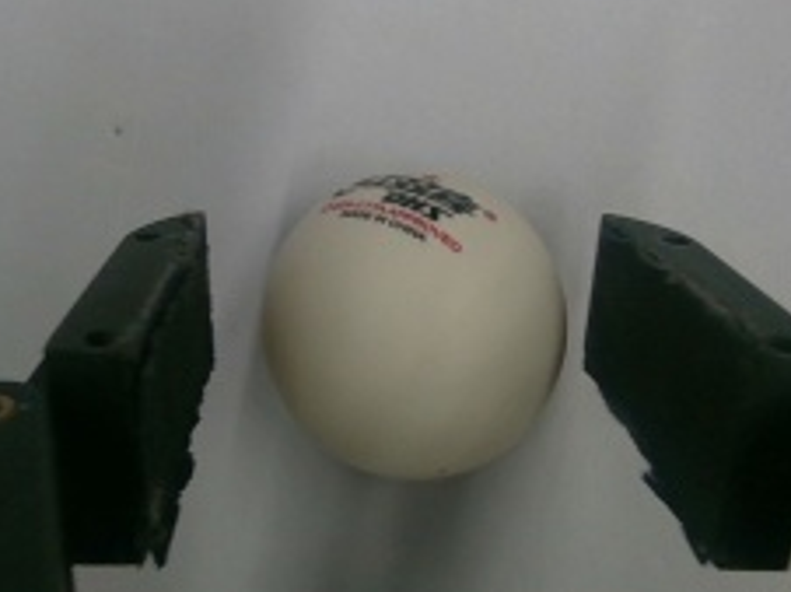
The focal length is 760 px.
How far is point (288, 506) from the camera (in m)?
0.129
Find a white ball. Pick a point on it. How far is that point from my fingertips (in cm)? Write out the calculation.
Where the fingertips would meet: at (400, 275), depth ≈ 11.4 cm
White ball: at (414, 317), depth ≈ 8.7 cm
Forward = object depth - fingertip depth = 8.7 - 11.4 = -2.7 cm
Right of the fingertips ≈ -0.1 cm
Down from the fingertips ≈ 0.3 cm
Straight-line distance = √(forward² + right² + down²) = √((-2.7)² + (-0.1)² + 0.3²) = 2.7 cm
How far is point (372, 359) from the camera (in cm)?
8.8
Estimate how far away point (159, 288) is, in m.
0.077
